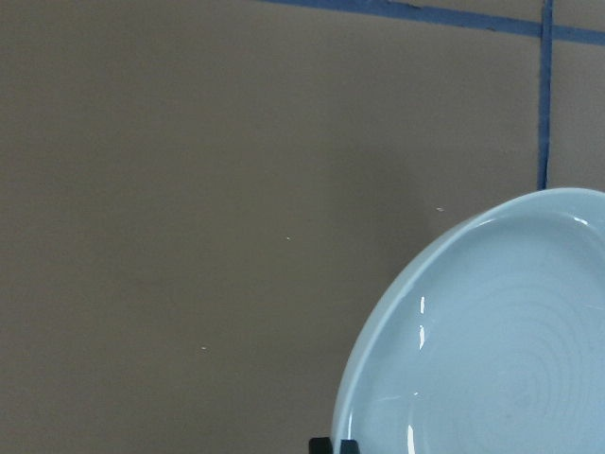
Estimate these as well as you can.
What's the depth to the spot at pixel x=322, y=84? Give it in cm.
25.3 cm
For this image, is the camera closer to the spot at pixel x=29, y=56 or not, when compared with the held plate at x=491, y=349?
no
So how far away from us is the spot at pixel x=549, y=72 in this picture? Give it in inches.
12.0 in
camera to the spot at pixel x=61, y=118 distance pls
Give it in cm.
21.3 cm
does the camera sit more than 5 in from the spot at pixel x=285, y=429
yes
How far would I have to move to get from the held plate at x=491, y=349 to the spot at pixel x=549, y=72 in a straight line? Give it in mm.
225 mm
